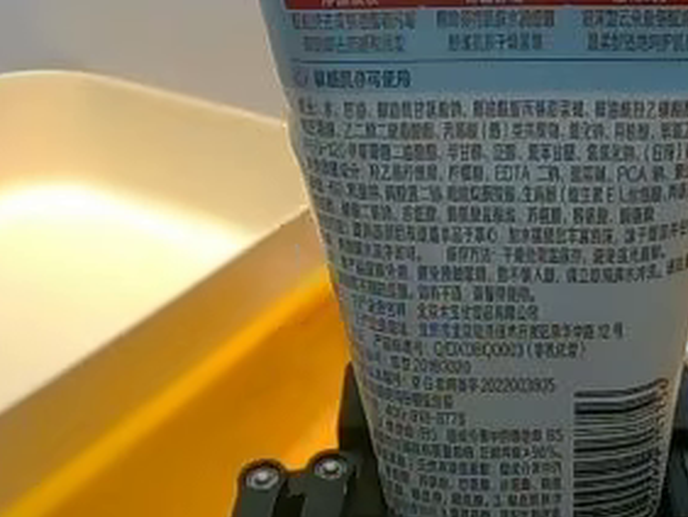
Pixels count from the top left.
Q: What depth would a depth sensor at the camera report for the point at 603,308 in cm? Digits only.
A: 12.0
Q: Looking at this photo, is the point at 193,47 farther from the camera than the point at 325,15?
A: Yes.
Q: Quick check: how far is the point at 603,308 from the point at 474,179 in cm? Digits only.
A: 2.6
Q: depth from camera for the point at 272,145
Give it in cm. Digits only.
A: 54.1
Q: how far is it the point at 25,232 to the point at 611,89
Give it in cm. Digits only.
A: 52.6
